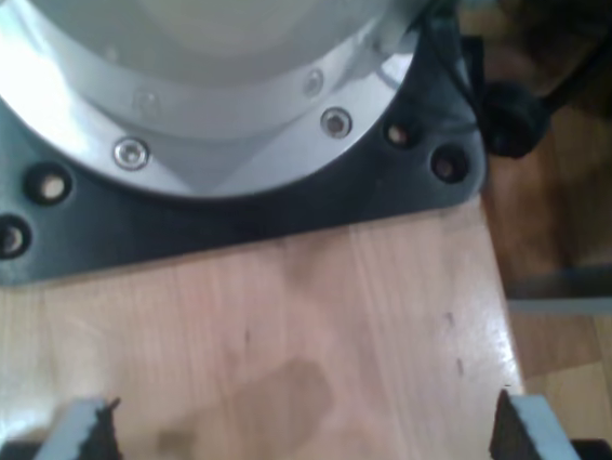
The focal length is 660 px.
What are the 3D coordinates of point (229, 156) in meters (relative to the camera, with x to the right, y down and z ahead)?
(-0.016, -0.016, 0.141)

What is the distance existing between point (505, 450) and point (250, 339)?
8.5 cm

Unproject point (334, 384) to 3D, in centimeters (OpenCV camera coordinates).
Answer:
(0.8, 4.4, 18.9)

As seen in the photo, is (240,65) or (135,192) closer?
(240,65)

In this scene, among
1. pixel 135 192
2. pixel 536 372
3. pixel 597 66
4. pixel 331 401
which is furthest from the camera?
pixel 536 372

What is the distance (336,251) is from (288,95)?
3.58 inches

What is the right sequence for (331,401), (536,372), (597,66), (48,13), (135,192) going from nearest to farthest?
(48,13) → (135,192) → (331,401) → (597,66) → (536,372)

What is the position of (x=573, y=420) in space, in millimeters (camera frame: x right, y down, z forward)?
(411, 292, 1009)

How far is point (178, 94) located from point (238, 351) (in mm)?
99

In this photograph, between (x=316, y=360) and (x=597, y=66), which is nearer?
(x=316, y=360)

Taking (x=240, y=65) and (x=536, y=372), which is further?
(x=536, y=372)

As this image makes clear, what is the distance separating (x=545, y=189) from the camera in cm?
106.5

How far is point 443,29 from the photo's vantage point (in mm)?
154

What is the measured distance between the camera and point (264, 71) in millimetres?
96

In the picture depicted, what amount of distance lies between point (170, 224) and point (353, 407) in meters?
0.07

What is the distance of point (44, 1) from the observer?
0.276ft

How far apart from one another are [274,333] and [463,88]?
90 millimetres

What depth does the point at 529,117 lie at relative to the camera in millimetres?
196

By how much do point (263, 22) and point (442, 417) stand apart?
14.5 centimetres

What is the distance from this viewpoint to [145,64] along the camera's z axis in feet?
0.31

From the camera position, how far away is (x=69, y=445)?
0.11m

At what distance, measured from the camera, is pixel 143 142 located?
14.1 centimetres

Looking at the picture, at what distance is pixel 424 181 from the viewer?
19.7cm
